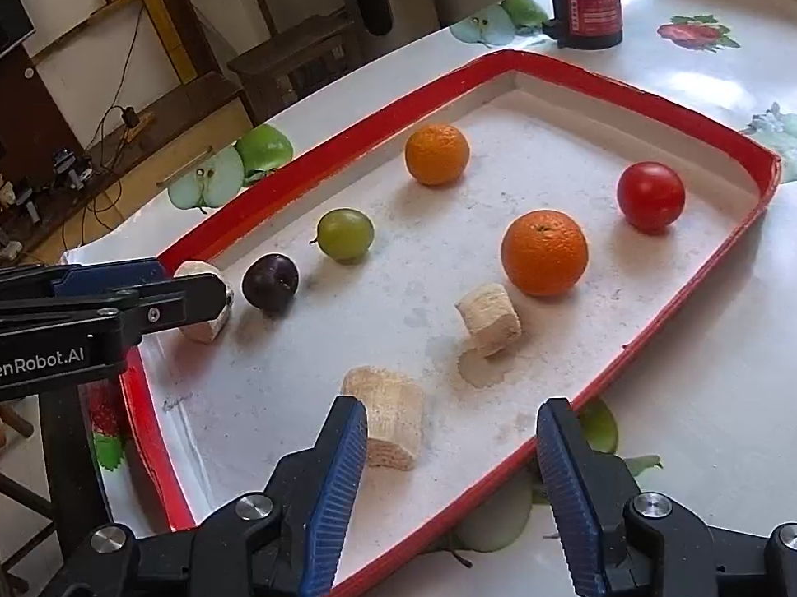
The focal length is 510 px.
Exceeds 0.019m in width: the small round orange at pixel (547, 253)?
Yes.
Roughly how far is the round red tomato at pixel (651, 194) from the small round orange at pixel (547, 253) in the actual scene? Give it in m.
0.061m.
Please identify which of the round red tomato at pixel (651, 194) and the chunk at pixel (395, 402) is nearest the camera.
The chunk.
